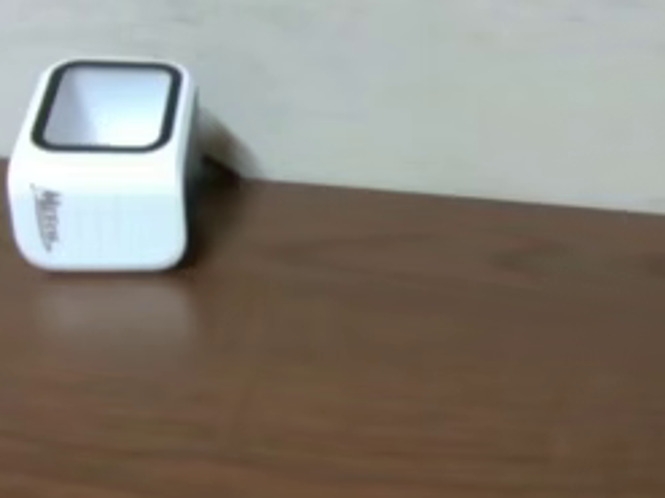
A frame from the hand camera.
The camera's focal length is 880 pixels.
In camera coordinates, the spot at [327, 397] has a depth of 16.0 inches.
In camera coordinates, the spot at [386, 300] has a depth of 19.1 inches.
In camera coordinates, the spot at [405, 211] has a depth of 23.2 inches.
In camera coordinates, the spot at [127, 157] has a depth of 19.7 inches.
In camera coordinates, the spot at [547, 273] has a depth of 20.0 inches.
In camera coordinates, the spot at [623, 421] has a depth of 14.8 inches.
